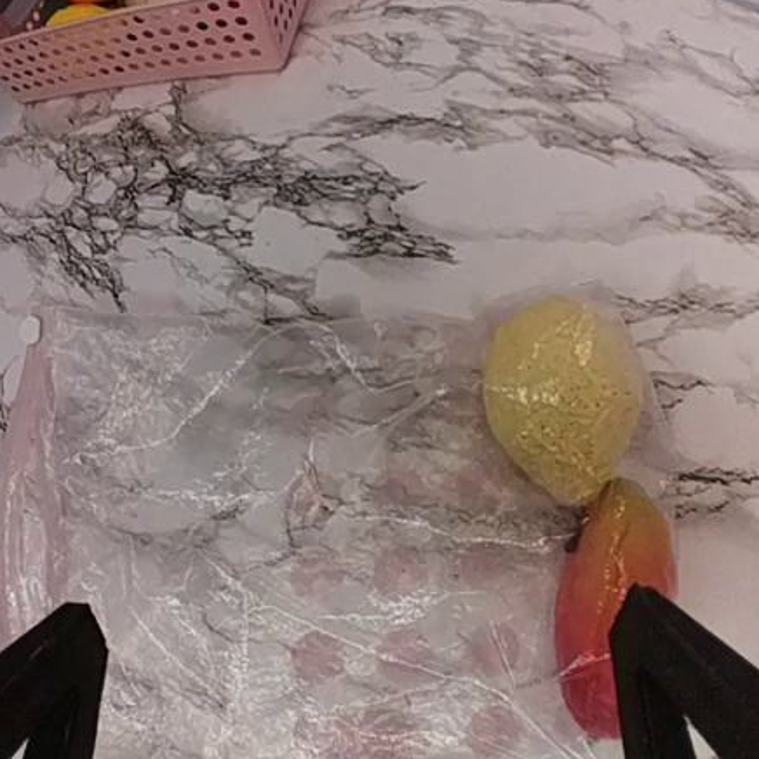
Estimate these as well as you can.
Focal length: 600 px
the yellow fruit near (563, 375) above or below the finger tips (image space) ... above
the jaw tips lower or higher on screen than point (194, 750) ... higher
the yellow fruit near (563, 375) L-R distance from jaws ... 0.08m to the right
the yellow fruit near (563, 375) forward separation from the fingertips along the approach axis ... 0.13m
